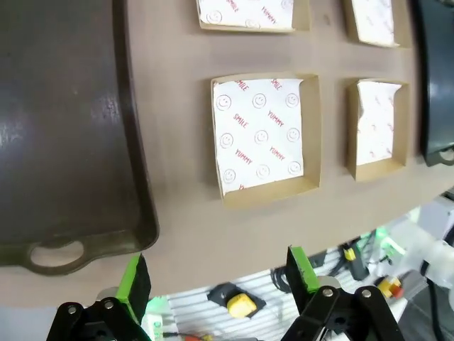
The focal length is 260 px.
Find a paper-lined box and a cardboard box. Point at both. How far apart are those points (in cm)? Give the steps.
Paper-lined box: pixel (267, 114), depth ≈ 30.3 cm
Cardboard box: pixel (260, 195), depth ≈ 31.8 cm
Gap across the image ≈ 9.9 cm
Depth gap = 31.8 − 30.3 = 1.5 cm
Distance = √(gap across the image² + depth gap²) = √(9.9² + 1.5²) = 10.0 cm
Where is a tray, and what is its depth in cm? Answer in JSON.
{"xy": [74, 181], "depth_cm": 25.8}
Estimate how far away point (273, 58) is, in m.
0.285
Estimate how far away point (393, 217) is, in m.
0.441
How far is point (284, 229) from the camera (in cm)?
36.0
